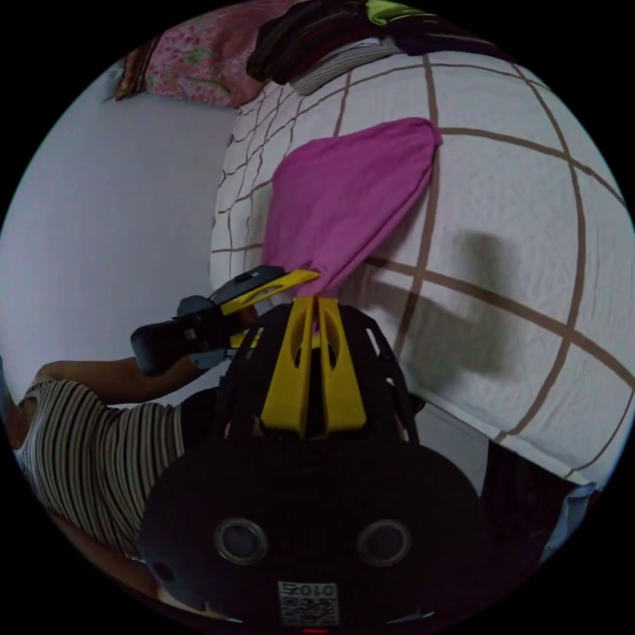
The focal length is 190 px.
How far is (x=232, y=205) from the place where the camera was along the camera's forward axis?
2.538ft

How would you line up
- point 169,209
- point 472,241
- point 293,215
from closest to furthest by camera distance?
point 472,241
point 293,215
point 169,209

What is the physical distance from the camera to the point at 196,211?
83.7 cm

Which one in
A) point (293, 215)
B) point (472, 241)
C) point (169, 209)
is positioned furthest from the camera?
point (169, 209)

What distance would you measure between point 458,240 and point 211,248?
122.6 centimetres

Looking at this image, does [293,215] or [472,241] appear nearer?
[472,241]

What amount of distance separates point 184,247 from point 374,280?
112.4cm

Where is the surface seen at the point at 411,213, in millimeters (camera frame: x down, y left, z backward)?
(-171, -141, -234)

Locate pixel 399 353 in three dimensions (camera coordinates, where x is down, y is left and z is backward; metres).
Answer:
(0.046, -0.131, -0.289)

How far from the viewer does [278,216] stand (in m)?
0.388

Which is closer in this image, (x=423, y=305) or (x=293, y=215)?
(x=423, y=305)

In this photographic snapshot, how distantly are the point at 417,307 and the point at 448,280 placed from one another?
0.061m

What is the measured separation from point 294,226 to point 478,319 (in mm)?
372

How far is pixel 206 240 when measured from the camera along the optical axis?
0.951 metres

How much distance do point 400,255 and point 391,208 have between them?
0.074 meters

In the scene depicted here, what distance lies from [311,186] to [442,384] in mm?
425

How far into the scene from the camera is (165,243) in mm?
786

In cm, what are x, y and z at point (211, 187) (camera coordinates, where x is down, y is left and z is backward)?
(-83.3, 65.5, -83.2)

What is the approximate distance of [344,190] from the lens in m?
0.269

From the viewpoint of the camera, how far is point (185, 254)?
2.938ft

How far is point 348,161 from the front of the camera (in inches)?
9.99

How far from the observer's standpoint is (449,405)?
9.70 inches

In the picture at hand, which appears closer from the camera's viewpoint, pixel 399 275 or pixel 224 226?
pixel 399 275
